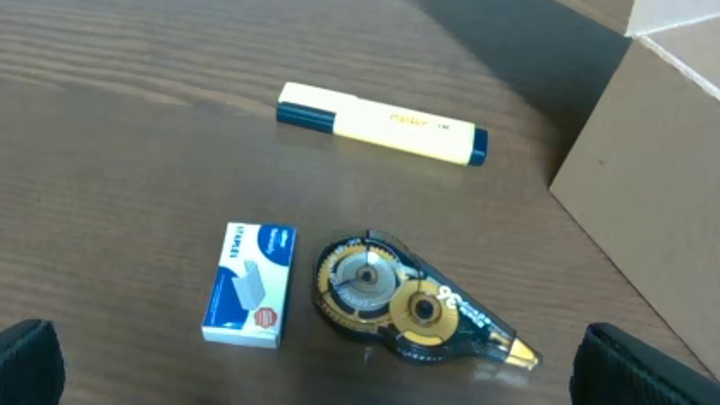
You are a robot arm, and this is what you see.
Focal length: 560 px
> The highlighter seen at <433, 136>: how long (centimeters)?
11.7
